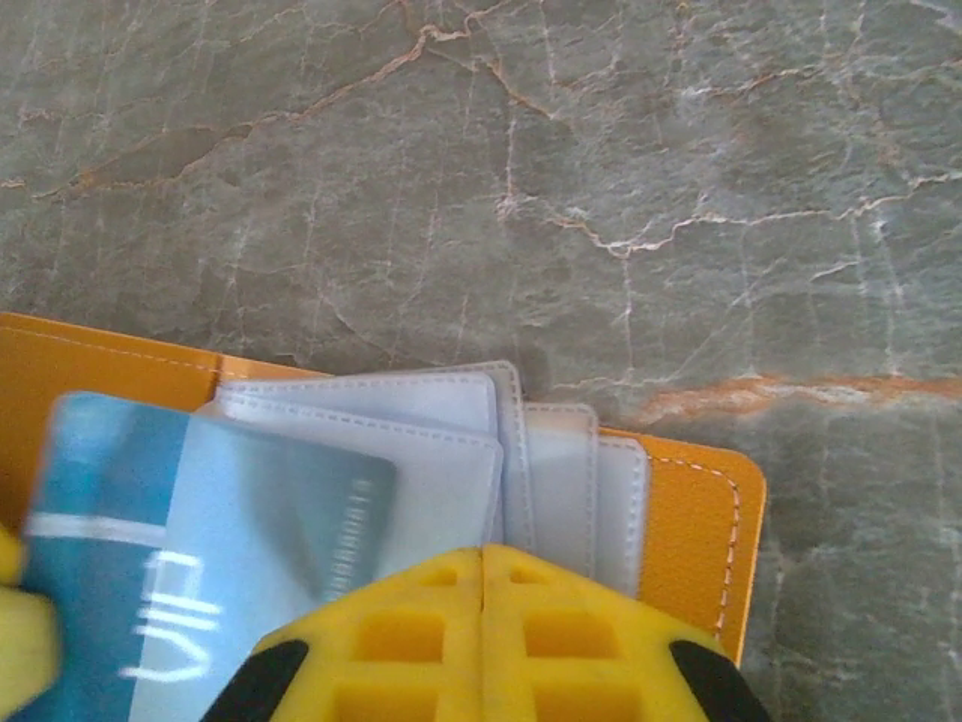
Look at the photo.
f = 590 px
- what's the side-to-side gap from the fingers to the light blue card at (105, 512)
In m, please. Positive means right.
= -0.058
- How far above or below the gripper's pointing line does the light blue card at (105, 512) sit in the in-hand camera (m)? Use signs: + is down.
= -0.013
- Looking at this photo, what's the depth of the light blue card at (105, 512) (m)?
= 0.088
